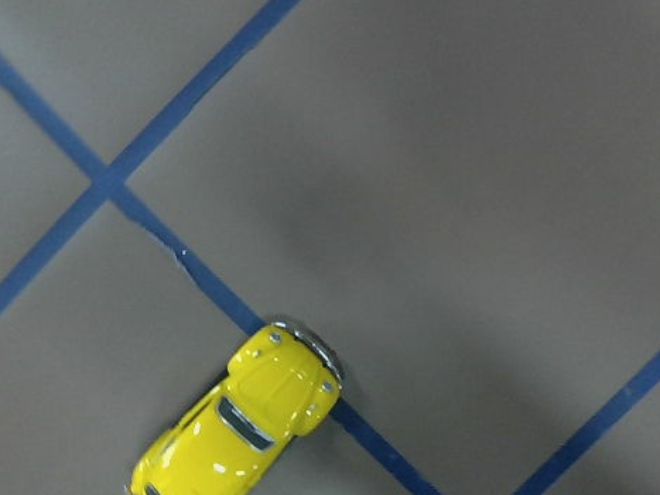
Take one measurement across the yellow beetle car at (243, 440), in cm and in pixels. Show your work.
Actual size ≈ 4.2 cm
Edge pixels: (199, 400), (269, 464)
Apparent size = √((269 - 199)² + (464 - 400)²) = 95 px
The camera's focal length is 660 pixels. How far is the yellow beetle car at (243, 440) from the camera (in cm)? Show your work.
Distance from the camera = focal length × actual size / apparent size = 660 × 4.2 / 95 = 29.2 cm
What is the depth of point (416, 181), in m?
0.301
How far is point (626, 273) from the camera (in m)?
0.302
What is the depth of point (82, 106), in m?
0.301
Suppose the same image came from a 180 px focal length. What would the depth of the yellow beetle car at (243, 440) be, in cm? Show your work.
Distance from the camera = focal length × actual size / apparent size = 180 × 4.2 / 95 = 8.0 cm
